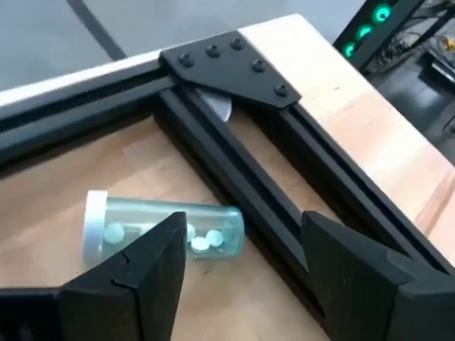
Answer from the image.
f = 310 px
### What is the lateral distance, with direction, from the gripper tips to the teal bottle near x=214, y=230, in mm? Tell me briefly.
About 13 millimeters to the left.

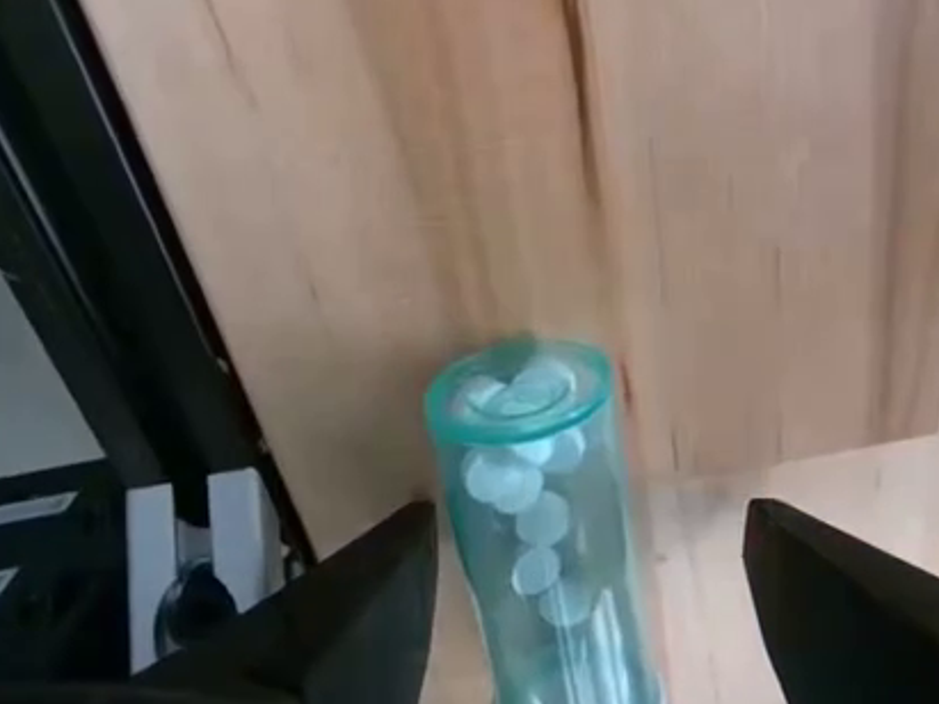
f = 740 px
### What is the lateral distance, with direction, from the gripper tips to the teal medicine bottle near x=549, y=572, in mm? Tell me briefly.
About 8 millimeters to the left.

